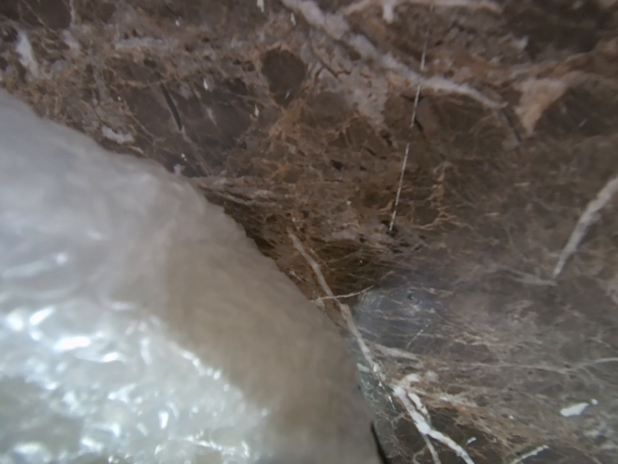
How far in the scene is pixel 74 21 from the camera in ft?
0.353

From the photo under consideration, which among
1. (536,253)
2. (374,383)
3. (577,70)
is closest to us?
(577,70)

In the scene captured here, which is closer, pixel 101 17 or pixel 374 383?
pixel 101 17

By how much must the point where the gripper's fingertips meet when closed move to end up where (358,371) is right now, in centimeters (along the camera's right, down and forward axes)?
(2.0, 1.8, 3.9)

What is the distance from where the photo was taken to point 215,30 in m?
0.096

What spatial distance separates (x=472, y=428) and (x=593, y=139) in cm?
13.3

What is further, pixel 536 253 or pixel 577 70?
pixel 536 253

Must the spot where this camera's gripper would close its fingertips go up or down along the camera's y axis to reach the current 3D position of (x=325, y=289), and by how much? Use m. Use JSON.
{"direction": "up", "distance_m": 0.025}

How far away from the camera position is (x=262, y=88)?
0.324 ft

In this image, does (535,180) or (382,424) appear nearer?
(535,180)

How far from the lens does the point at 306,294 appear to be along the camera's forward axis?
126 mm

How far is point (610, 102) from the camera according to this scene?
75mm

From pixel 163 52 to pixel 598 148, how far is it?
0.518 feet

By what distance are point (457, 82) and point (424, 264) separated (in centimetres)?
6.4

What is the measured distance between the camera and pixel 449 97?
8.5 cm

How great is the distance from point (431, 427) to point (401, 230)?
4.23 inches

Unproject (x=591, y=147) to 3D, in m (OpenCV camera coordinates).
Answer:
(0.093, -0.026, 0.080)

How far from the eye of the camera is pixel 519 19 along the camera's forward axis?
74 millimetres

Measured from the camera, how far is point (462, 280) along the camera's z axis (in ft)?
0.345

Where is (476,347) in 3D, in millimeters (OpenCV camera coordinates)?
(76, 49, 114)

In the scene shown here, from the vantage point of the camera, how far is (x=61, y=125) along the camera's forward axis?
0.124 meters

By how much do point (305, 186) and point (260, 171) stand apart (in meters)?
0.020

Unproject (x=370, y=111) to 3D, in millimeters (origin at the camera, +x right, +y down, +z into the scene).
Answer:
(23, -40, 92)

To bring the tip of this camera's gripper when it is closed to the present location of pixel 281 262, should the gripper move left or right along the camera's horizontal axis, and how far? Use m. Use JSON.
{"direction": "left", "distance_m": 0.019}

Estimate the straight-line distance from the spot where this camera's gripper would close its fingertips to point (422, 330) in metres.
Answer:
0.052

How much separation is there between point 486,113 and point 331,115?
5.3cm

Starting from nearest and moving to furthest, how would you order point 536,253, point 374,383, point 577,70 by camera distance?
1. point 577,70
2. point 536,253
3. point 374,383
